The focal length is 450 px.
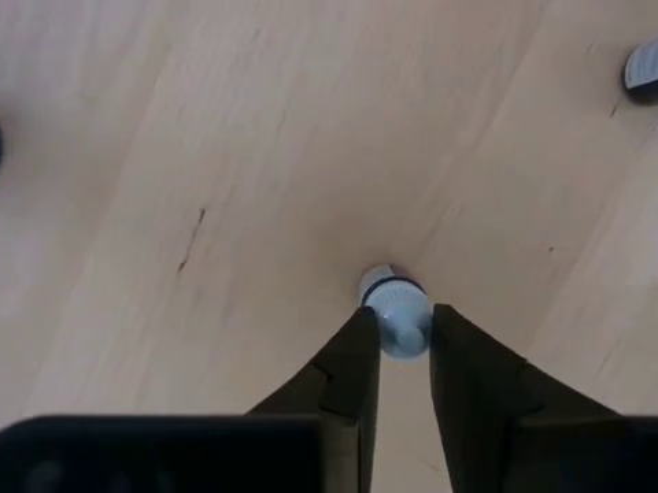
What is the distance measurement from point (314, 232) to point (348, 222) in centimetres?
1.1

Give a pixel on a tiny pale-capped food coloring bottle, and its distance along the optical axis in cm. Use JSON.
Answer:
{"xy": [395, 304], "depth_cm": 10.5}

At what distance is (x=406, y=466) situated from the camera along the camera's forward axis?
14.8cm

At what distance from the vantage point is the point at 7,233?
0.138 meters

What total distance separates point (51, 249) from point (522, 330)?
5.83 inches

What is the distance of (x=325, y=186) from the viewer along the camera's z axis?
134mm

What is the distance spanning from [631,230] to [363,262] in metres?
0.087

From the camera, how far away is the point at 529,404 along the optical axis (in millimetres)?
58

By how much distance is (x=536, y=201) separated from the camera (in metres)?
0.134

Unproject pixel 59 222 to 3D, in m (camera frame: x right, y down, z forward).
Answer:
(-0.079, -0.007, 0.137)

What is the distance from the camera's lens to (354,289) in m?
0.139

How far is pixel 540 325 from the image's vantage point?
5.49 inches

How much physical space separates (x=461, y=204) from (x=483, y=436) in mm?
82

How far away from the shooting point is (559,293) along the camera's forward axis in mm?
138

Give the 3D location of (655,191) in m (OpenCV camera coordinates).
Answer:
(0.104, -0.018, 0.132)
